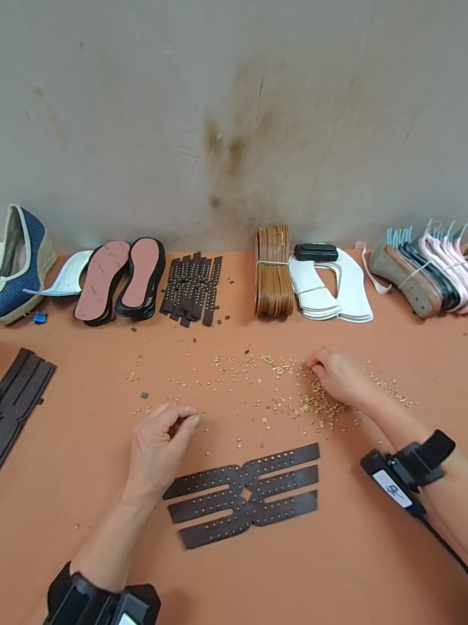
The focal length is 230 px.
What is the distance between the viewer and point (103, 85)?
376 mm

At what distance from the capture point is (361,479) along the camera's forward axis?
31.9 cm

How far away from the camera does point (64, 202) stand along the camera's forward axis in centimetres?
50.2

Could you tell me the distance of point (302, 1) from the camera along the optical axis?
0.33m

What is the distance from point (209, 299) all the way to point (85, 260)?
302mm

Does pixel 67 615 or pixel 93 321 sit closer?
pixel 67 615

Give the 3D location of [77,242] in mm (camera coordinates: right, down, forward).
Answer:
(-383, -173, 564)

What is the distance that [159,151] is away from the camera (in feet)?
1.48

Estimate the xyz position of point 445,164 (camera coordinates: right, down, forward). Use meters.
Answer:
(0.493, -0.344, 0.536)

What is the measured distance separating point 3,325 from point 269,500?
54.0 cm

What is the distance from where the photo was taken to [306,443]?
343 mm

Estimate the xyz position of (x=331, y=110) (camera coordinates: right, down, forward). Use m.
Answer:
(0.182, -0.377, 0.428)

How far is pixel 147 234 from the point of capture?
57.4cm

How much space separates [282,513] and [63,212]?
0.69 metres

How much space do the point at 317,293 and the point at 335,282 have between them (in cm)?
8.8

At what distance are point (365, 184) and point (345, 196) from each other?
0.04 m

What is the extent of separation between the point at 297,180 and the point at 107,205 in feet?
1.41

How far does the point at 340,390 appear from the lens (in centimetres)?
33.5

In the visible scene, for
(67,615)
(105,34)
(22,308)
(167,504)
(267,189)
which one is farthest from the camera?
(267,189)

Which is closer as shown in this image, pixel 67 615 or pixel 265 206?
pixel 67 615

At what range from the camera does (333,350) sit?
0.38m

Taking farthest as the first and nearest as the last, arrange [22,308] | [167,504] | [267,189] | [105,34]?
[267,189], [22,308], [105,34], [167,504]

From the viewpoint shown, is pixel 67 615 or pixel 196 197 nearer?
pixel 67 615
